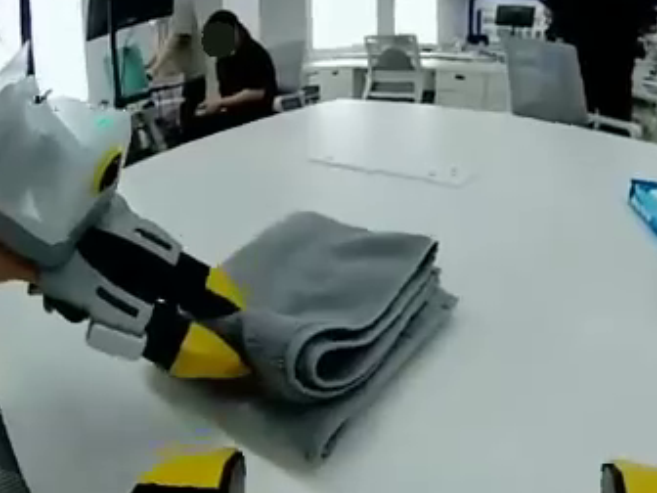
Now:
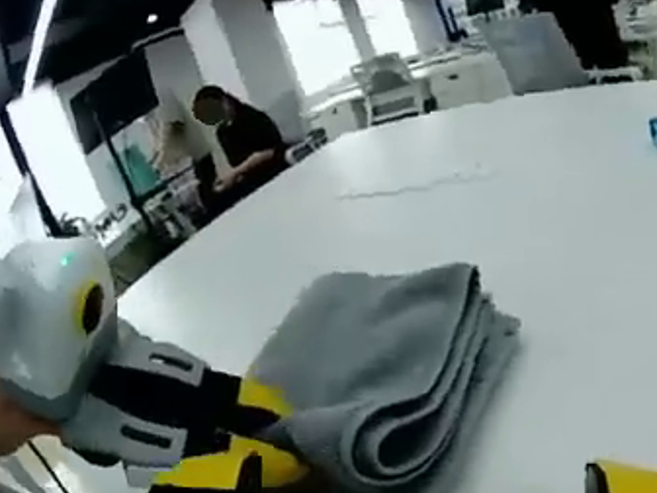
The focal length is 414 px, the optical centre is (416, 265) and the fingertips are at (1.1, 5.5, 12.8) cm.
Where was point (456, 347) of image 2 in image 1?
[399, 300]
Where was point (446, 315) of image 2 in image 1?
[400, 272]
